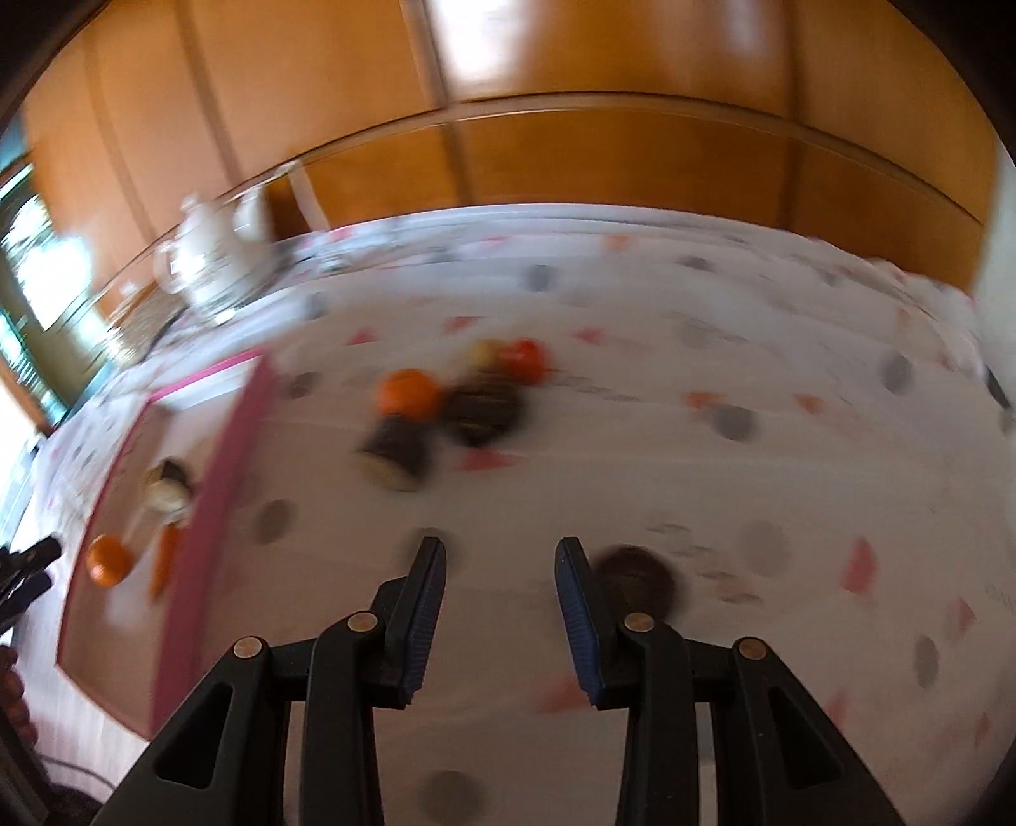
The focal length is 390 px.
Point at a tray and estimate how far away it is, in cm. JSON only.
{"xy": [223, 471], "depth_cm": 20.9}
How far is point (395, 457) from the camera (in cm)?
18.6
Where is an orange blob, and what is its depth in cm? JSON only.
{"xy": [410, 392], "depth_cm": 21.3}
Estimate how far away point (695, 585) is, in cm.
15.1
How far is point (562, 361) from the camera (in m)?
0.256
